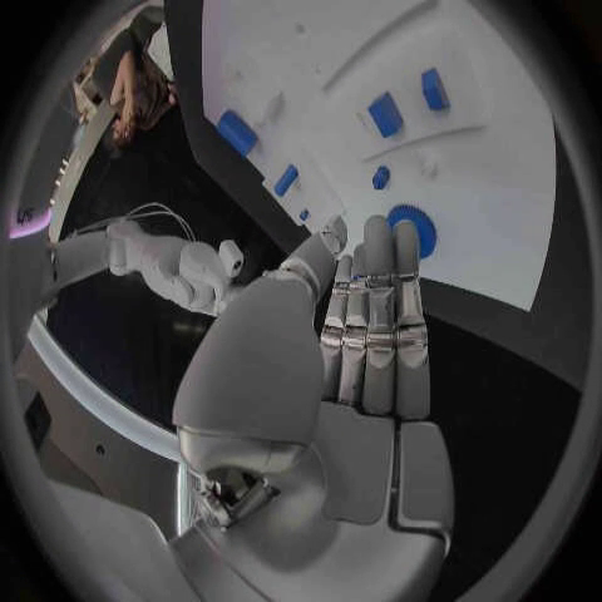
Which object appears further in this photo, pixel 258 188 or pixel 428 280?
pixel 258 188

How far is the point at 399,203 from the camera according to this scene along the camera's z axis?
15.4 centimetres

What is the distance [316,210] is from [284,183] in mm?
77

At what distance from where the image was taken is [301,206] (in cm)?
27.5

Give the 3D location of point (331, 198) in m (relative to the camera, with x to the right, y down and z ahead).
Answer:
(0.038, -0.111, 0.212)

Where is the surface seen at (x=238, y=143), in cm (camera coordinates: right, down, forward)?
(-9.3, -18.1, 19.4)

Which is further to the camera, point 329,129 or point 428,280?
point 428,280

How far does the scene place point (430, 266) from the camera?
18.5 cm

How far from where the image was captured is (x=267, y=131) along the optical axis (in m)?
0.18

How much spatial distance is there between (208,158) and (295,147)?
37.4 centimetres

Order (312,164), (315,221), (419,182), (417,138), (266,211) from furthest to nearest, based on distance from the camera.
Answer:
(266,211) → (315,221) → (312,164) → (419,182) → (417,138)

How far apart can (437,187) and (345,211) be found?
0.13 meters

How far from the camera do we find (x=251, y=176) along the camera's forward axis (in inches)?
13.14

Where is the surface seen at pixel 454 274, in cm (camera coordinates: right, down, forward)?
(18.9, -2.7, 16.2)

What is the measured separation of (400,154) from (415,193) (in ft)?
0.12

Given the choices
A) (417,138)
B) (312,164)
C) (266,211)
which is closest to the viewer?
(417,138)

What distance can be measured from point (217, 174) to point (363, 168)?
488 mm

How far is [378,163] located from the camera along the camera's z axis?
0.13 meters

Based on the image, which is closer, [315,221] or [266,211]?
[315,221]

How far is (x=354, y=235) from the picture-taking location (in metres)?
0.26

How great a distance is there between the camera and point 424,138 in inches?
3.32

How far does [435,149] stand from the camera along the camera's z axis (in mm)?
85

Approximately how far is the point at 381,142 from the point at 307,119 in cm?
8.1
